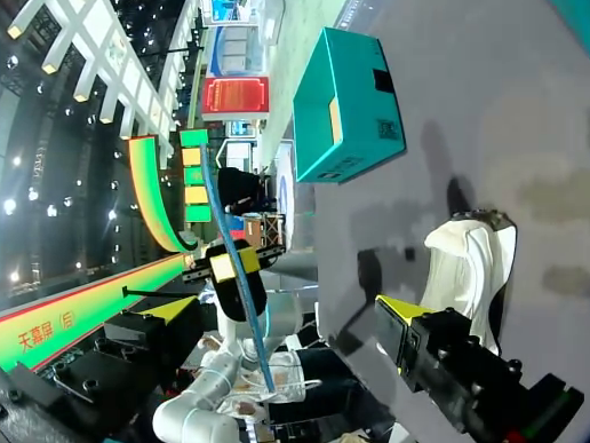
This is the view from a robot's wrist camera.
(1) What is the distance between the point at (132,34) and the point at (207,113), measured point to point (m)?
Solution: 3.91 metres
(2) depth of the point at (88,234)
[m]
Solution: 4.76 metres
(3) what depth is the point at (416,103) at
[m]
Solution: 0.37 metres
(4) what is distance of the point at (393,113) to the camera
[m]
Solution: 0.42 metres
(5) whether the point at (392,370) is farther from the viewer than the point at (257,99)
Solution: no
